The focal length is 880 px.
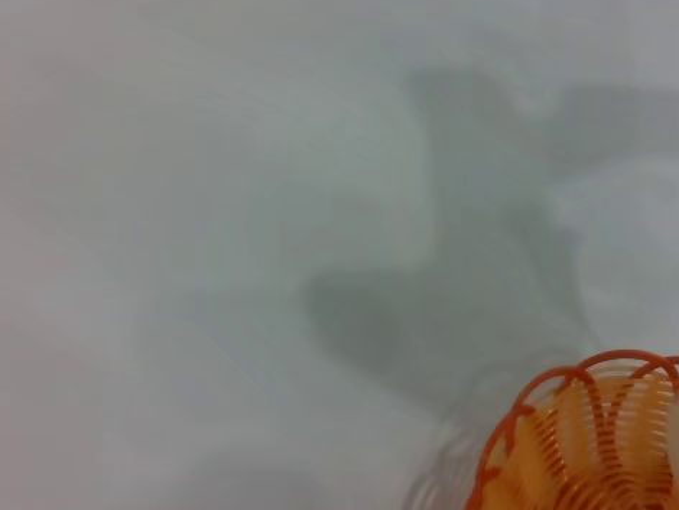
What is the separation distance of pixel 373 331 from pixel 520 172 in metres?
0.14

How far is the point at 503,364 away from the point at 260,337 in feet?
0.34

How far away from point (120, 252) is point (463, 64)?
0.24 meters

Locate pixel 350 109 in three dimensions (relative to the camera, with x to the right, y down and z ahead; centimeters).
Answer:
(0.6, -7.6, 46.1)

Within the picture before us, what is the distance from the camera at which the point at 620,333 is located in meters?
0.40

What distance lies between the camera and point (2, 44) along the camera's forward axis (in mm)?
440

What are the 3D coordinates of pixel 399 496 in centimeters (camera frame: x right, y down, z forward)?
(2.2, 8.8, 31.8)

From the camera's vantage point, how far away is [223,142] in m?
0.42

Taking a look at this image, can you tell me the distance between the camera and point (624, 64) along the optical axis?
1.782ft

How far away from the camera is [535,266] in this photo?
0.41 metres

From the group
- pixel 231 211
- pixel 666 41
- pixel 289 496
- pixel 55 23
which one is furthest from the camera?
pixel 666 41

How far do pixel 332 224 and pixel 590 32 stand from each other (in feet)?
0.84

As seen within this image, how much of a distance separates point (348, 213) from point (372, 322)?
6.4cm

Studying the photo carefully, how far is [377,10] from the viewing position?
52.4 centimetres

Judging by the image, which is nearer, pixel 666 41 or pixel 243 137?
pixel 243 137

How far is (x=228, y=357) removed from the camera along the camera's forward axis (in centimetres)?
34.4

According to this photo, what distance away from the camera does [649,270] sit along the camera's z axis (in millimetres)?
427

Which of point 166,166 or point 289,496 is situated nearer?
point 289,496

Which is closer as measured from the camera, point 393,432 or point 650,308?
point 393,432

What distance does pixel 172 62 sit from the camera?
0.46 meters

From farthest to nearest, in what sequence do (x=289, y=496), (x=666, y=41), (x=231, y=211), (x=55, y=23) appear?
(x=666, y=41)
(x=55, y=23)
(x=231, y=211)
(x=289, y=496)

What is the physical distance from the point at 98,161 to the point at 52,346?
10.2 centimetres

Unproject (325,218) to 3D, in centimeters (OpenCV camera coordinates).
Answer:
(-0.6, -1.7, 40.5)
